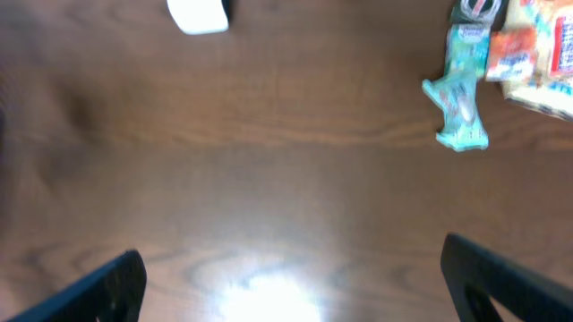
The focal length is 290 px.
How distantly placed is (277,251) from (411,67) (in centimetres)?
37.1

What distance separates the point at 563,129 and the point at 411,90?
226 mm

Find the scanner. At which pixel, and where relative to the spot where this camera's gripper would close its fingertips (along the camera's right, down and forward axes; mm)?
[199, 16], offset (-141, -273, 386)

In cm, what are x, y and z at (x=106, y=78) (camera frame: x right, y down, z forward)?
(-33.3, -15.3, 54.2)

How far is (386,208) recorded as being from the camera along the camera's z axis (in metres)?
0.453

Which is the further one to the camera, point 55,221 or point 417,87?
point 55,221

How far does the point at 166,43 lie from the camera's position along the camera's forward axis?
534mm

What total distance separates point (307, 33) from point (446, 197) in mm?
351

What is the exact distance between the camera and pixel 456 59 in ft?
1.428

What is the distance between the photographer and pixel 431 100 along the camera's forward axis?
461mm

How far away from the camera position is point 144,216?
0.503 m

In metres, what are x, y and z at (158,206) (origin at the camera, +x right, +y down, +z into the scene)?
(-0.218, 0.081, 0.502)

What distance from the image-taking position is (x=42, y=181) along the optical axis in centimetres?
53.5

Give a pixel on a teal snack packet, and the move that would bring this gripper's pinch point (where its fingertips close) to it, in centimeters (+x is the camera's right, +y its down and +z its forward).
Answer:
[461, 98], offset (25.4, -12.2, 31.8)

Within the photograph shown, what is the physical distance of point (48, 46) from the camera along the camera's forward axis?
0.566 meters

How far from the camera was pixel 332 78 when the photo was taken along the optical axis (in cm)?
48.7

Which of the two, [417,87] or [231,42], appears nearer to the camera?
[417,87]

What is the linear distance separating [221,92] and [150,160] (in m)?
0.174
